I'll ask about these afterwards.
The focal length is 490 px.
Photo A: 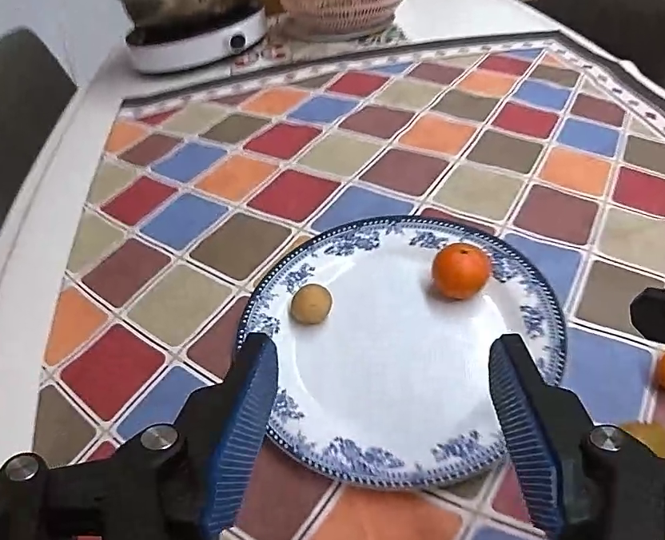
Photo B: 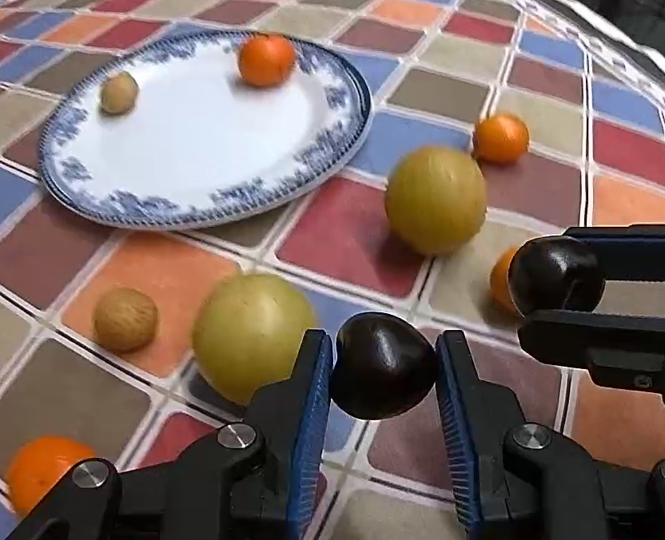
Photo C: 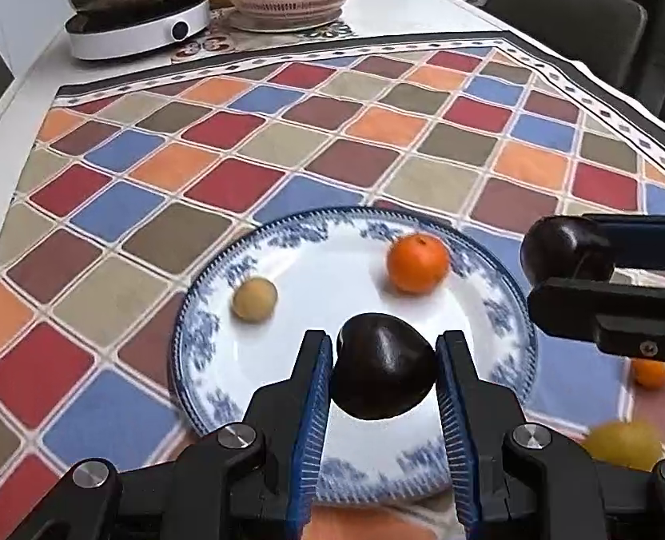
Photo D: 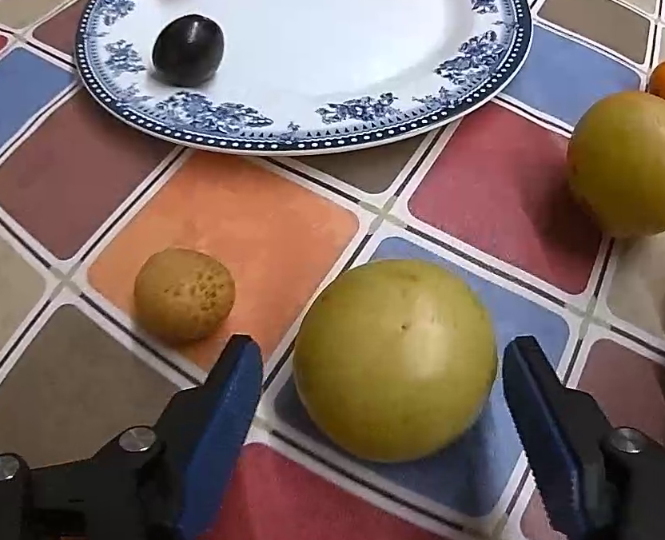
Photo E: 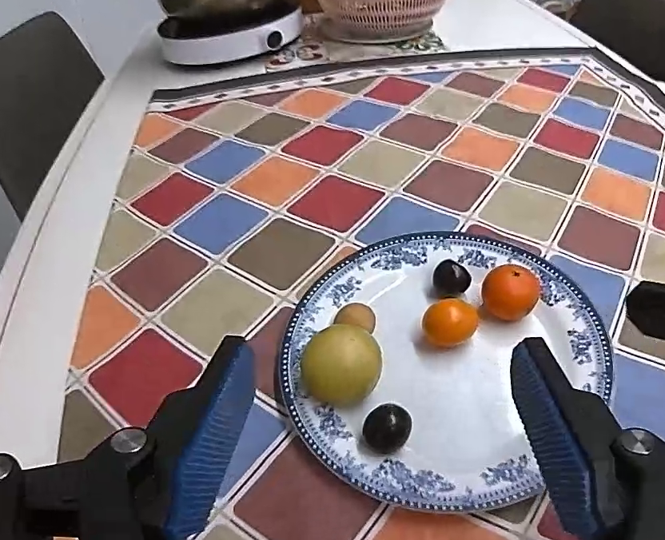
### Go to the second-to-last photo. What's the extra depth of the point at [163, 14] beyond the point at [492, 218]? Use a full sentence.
The depth offset of the point at [163, 14] relative to the point at [492, 218] is 4.6 centimeters.

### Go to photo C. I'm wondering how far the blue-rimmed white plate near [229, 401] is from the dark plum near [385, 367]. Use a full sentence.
The straight-line distance between the dark plum near [385, 367] and the blue-rimmed white plate near [229, 401] is 16.7 centimeters.

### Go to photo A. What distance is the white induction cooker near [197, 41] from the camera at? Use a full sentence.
The range from the camera to the white induction cooker near [197, 41] is 67.2 centimeters.

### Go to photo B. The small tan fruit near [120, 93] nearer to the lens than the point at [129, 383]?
No.

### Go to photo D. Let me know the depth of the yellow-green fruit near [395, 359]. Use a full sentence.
The camera sees the yellow-green fruit near [395, 359] at a depth of 9.7 centimeters.

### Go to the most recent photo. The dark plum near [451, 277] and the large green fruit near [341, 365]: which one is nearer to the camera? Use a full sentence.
Of the dark plum near [451, 277] and the large green fruit near [341, 365], the lower depth value goes to the large green fruit.

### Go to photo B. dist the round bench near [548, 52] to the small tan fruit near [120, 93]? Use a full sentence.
The straight-line distance between the round bench near [548, 52] and the small tan fruit near [120, 93] is 37.3 centimeters.

